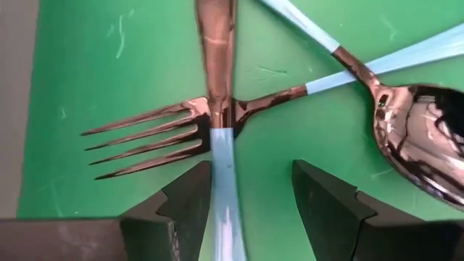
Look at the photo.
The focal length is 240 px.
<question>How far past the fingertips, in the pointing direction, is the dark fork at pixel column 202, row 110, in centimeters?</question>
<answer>0.6 centimeters</answer>
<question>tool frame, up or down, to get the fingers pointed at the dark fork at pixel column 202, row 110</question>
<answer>up</answer>
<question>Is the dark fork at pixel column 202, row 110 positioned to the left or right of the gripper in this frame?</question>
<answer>left</answer>
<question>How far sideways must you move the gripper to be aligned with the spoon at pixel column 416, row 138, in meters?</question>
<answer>right: 0.060 meters</answer>
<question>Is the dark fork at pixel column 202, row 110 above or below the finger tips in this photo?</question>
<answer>above</answer>
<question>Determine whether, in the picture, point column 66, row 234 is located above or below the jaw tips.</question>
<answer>below</answer>
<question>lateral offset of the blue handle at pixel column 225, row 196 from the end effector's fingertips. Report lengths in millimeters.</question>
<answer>left: 14 millimeters</answer>
